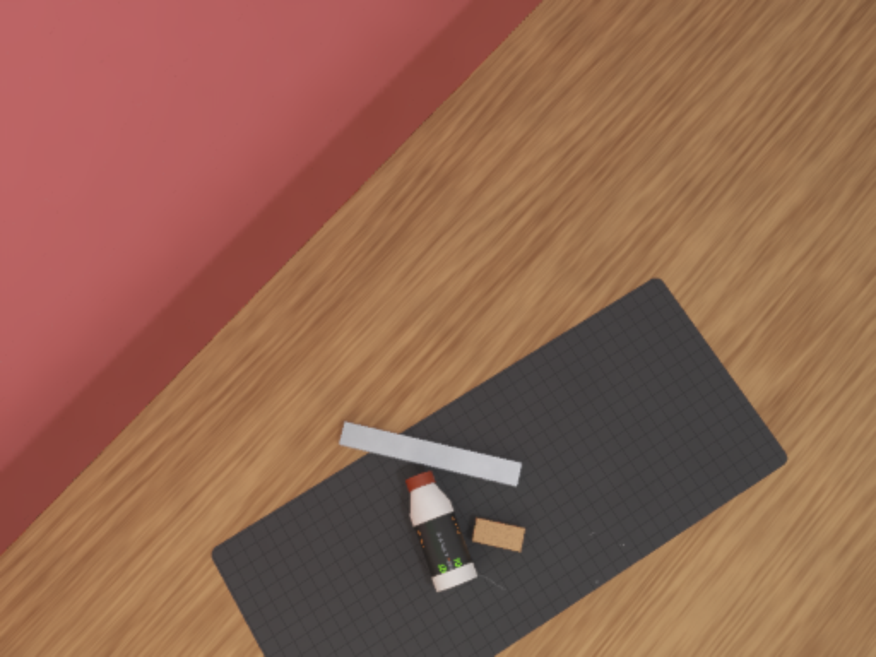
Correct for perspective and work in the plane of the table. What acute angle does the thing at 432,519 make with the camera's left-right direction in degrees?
about 70°
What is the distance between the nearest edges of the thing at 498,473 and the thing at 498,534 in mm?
about 42 mm
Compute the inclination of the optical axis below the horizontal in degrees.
about 76°
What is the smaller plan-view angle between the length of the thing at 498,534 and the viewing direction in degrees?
about 76°
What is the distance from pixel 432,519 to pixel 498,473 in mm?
about 94 mm
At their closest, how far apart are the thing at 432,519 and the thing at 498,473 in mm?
about 9 mm
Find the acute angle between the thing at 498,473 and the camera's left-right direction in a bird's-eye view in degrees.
about 13°
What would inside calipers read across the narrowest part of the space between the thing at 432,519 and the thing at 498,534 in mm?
about 8 mm
